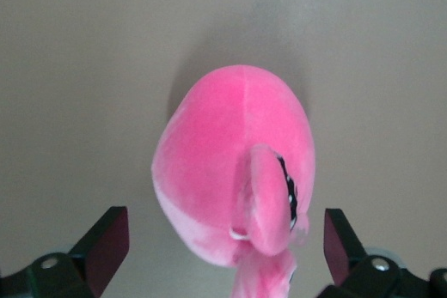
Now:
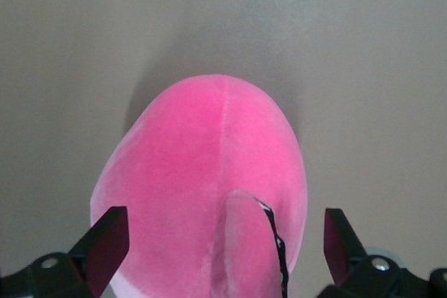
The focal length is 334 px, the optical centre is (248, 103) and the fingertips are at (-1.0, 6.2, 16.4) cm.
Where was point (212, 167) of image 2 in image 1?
[239, 133]
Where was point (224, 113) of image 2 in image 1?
[245, 94]
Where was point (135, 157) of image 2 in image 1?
[183, 131]
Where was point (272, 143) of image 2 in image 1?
[284, 114]
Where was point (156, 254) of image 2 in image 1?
[205, 195]
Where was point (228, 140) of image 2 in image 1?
[249, 114]
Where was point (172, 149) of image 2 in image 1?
[209, 123]
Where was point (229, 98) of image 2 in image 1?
[248, 82]
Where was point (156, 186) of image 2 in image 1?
[201, 150]
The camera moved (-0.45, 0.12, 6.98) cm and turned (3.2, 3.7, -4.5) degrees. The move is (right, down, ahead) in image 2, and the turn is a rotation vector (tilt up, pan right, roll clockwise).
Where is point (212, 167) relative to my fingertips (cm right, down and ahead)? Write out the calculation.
In image 1: (239, 133)
Lens distortion: small, but the parallax is too slight for a reliable depth
Depth ≈ 18.2 cm
Right of the camera = (x - centre x) · depth / focal length = (212 - 248) · 18.2 / 334 = -2.0 cm
Down from the camera = (y - centre y) · depth / focal length = (167 - 103) · 18.2 / 334 = 3.5 cm
From the fingertips = (right, down, depth) - fingertips = (-2.0, 3.5, 18.2) - (-1.0, 6.2, 16.4) = (-1.0, -2.7, 1.8) cm
Between the fingers? no
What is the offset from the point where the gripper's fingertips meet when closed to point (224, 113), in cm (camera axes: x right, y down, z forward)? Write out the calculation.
In image 1: (245, 94)
Lens distortion: small
Without the rotation = (245, 94) rotated by (-3.2, -3.7, 4.5) degrees = (223, 112)
Disparity in x = 223 - 224 = -1 px, too small to triangulate
Depth ≈ 20.3 cm
Right of the camera = (x - centre x) · depth / focal length = (224 - 248) · 20.3 / 334 = -1.5 cm
Down from the camera = (y - centre y) · depth / focal length = (113 - 103) · 20.3 / 334 = 0.6 cm
From the fingertips = (right, down, depth) - fingertips = (-1.5, 0.6, 20.3) - (-1.0, 6.2, 16.4) = (-0.5, -5.6, 3.9) cm
Between the fingers? no
